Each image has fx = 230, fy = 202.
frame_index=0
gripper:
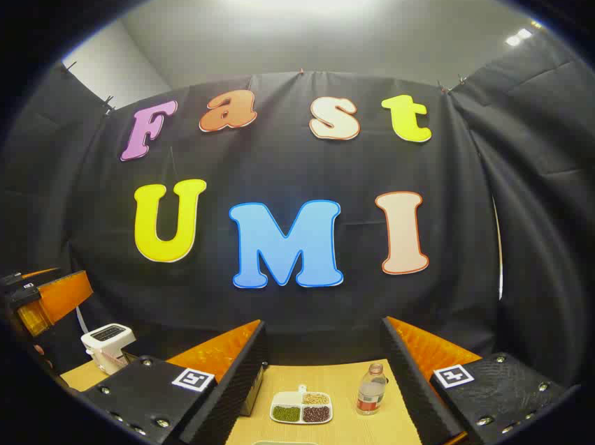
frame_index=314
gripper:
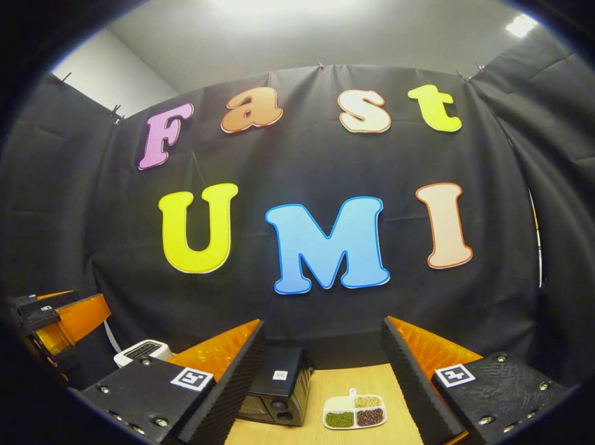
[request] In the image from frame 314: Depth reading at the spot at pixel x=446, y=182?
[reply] 58.2 cm.
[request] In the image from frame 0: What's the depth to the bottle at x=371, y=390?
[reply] 32.1 cm.
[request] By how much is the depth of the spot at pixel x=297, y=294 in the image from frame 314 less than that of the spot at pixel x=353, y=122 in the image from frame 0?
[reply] 9.7 cm.
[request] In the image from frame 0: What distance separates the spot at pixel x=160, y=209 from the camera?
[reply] 67.3 cm.
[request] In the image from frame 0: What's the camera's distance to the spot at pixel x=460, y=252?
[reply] 60.3 cm.
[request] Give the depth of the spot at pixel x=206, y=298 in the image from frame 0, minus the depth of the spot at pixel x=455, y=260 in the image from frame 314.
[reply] 9.4 cm.
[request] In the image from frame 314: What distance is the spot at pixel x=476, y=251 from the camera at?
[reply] 53.7 cm.
